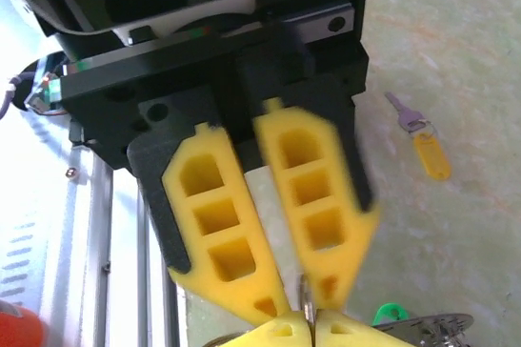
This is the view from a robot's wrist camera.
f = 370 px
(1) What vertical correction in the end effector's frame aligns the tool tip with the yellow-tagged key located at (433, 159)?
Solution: down 4.3 centimetres
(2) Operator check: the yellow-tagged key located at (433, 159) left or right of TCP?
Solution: right
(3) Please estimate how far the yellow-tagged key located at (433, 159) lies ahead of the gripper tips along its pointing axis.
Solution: 23.3 centimetres
